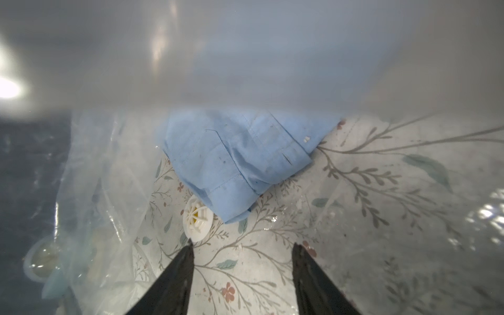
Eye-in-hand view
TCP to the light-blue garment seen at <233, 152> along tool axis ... 94mm.
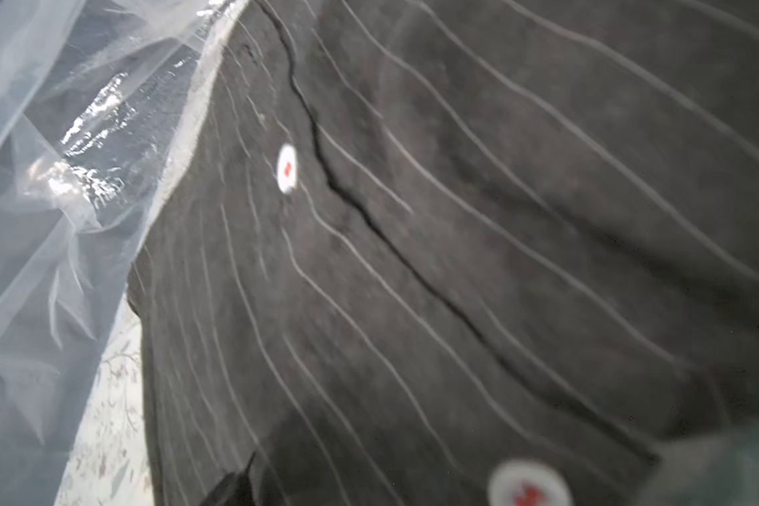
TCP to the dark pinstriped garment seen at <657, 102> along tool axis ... 6mm.
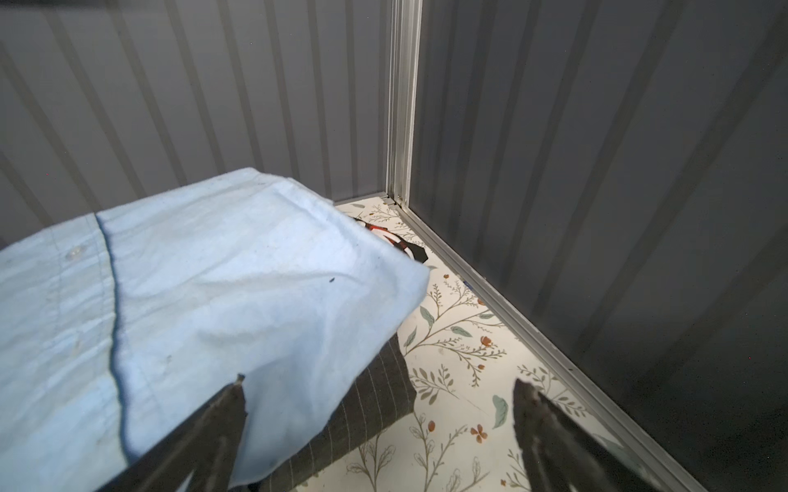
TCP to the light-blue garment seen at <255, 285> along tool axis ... 58mm.
